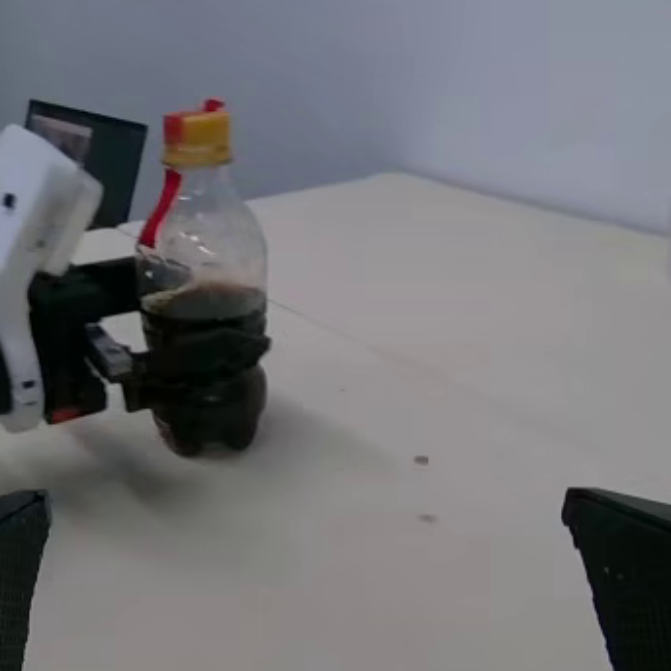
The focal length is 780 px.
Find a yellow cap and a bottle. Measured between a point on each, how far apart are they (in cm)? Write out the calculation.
Yellow cap: at (198, 135), depth: about 32.7 cm
Bottle: at (204, 245), depth: about 34.5 cm
Gap across the image: about 4.2 cm
Depth gap = 34.5 - 32.7 = 1.8 cm
Distance = sqrt(gap across the image^2 + depth gap^2) = sqrt(4.2^2 + 1.8^2) = 4.6 cm
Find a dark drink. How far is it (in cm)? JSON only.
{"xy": [212, 415], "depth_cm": 37.4}
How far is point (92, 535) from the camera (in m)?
0.333
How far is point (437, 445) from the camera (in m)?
0.397
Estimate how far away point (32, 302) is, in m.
0.324
